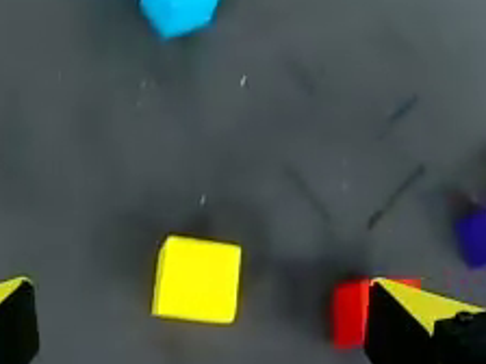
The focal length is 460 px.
Edge to edge, the yellow cube at (198,278) spans 0.033 m.
Going straight from the red cube at (354,310) to the yellow cube at (198,278) covers 0.072 m.
